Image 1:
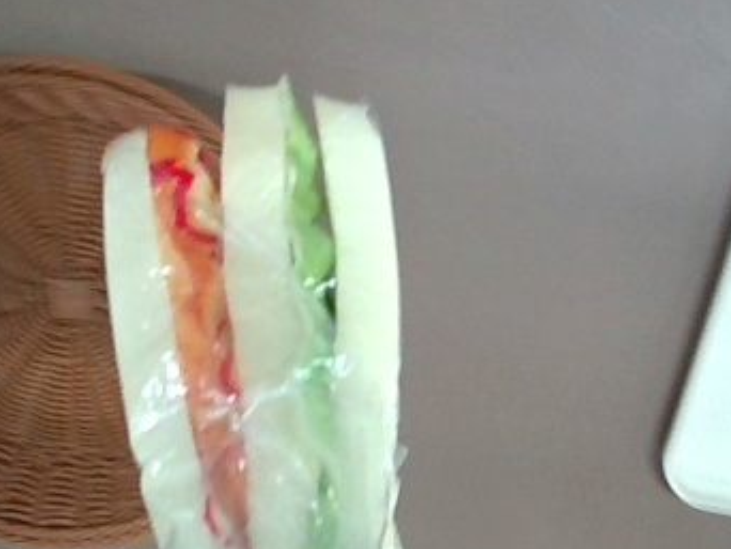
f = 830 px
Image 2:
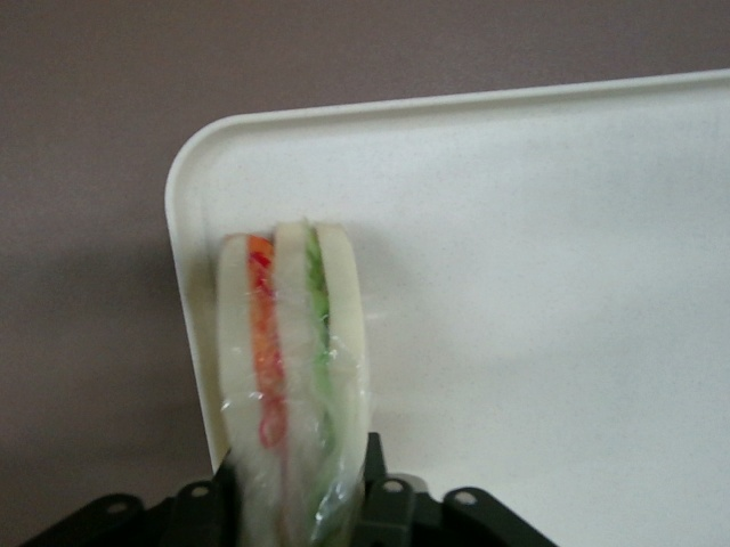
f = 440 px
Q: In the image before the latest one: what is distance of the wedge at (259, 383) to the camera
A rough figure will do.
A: 0.12 m
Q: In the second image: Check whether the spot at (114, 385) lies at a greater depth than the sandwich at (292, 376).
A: yep
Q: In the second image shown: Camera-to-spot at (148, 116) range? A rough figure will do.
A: 0.18 m
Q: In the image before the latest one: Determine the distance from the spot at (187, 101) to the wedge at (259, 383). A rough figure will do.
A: 0.39 m
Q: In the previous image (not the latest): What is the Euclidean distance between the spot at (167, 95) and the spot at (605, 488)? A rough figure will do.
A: 0.37 m
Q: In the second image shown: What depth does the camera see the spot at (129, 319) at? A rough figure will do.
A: 0.19 m
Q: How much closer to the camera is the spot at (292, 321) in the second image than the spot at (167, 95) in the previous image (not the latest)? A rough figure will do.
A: 0.32 m
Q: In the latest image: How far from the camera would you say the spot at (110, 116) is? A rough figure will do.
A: 0.18 m
